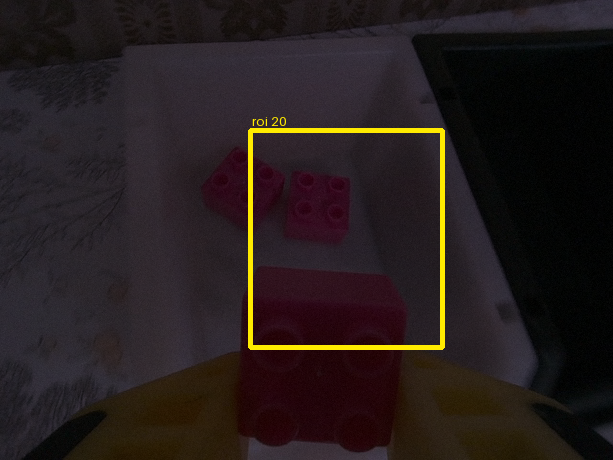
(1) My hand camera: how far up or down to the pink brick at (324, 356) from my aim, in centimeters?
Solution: 1.9cm up
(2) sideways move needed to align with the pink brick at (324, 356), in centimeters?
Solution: 0.1cm right
